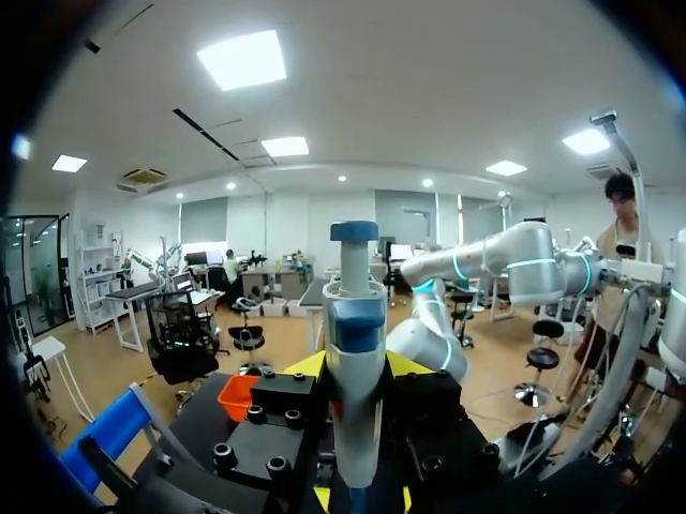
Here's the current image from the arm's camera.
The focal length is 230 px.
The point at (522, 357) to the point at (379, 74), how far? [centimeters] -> 319.6
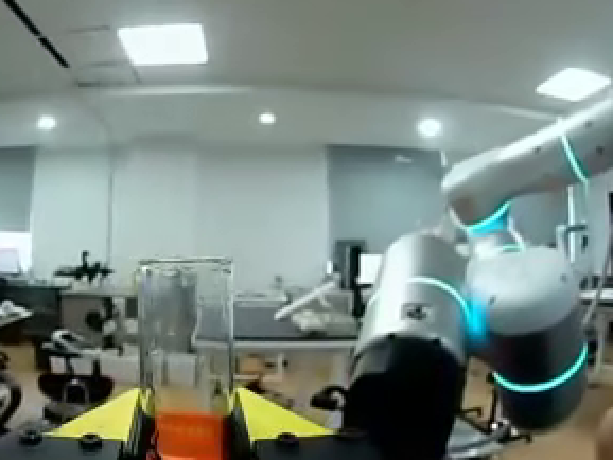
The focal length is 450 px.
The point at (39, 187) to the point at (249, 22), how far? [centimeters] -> 371.6
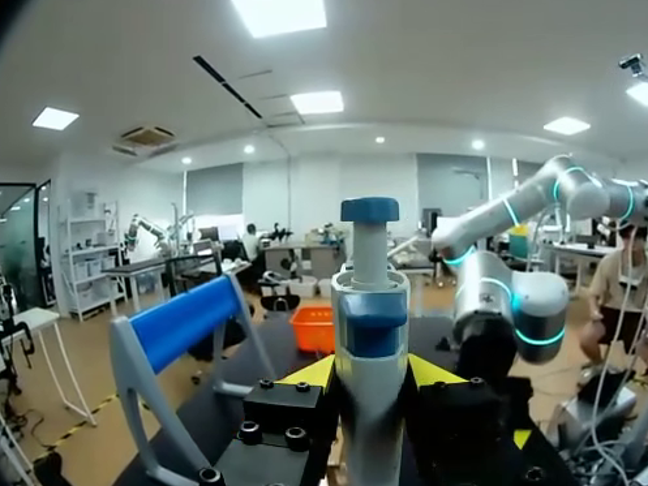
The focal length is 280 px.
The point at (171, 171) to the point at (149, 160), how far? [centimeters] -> 135.9
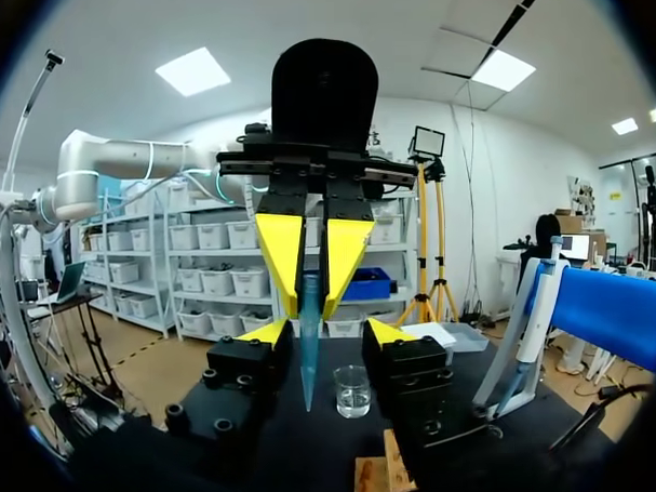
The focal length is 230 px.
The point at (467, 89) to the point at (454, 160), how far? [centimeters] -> 90.4
